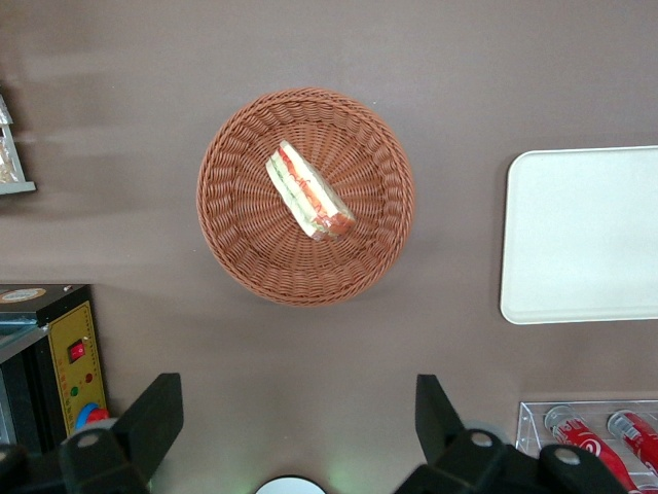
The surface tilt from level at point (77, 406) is 88 degrees.
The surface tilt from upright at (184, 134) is 90 degrees.
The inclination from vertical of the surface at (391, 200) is 31 degrees.
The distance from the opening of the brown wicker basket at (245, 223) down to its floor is 4.6 cm.
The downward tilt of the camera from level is 77 degrees.
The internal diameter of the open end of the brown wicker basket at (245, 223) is 27.2 cm.
